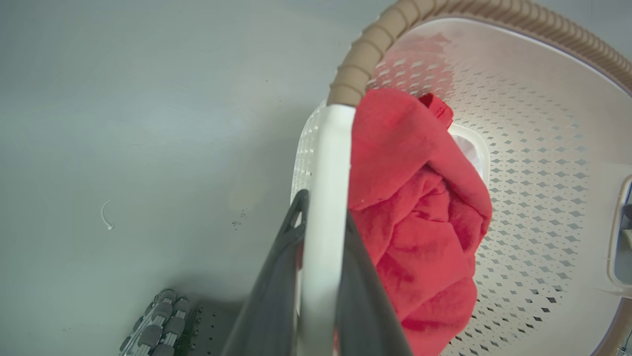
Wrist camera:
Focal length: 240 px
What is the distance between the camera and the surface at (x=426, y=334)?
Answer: 137 mm.
